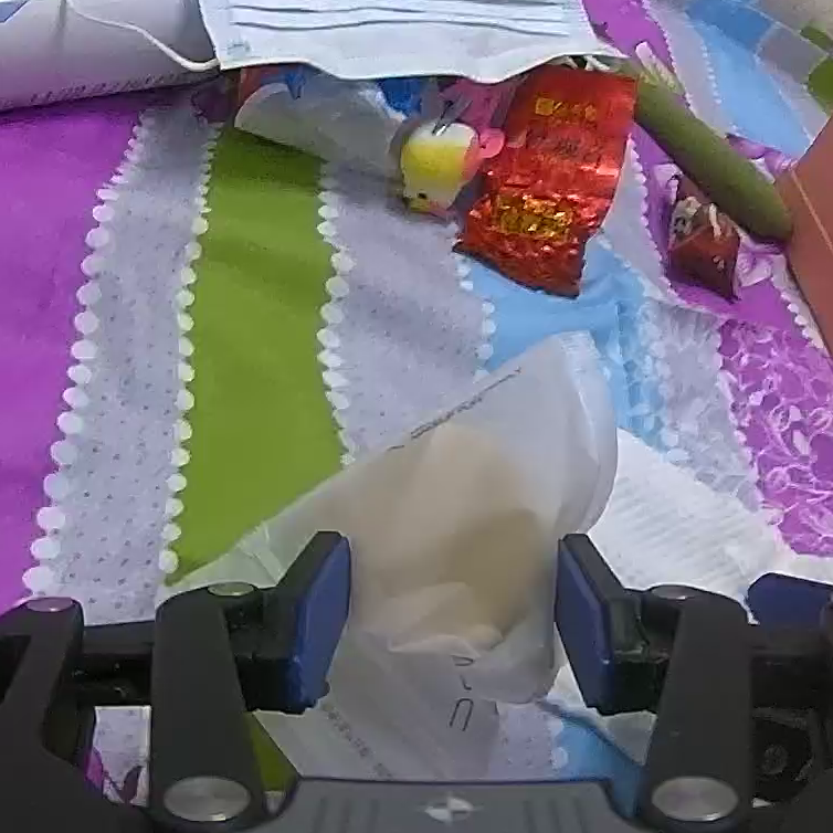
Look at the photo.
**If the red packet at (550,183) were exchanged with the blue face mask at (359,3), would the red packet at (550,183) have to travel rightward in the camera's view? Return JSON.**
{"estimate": "no"}

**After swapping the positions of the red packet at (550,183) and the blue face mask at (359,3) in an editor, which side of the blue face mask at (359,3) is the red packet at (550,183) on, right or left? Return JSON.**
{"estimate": "left"}

